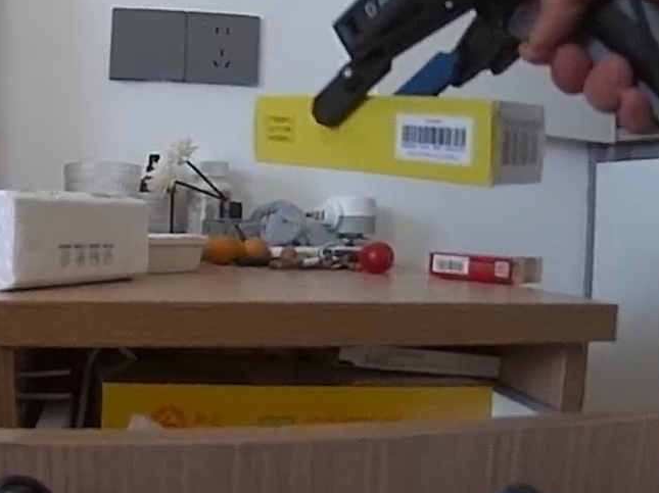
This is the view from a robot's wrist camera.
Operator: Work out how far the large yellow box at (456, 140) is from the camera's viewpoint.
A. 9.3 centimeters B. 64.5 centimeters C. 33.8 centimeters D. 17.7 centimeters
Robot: C.
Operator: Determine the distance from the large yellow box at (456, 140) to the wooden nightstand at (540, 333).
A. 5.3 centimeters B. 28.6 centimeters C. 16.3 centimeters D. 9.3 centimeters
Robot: C.
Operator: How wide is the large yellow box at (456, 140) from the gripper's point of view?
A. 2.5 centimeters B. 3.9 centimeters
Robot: B.
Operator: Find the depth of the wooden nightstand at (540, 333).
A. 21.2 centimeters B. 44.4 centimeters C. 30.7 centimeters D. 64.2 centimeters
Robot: B.
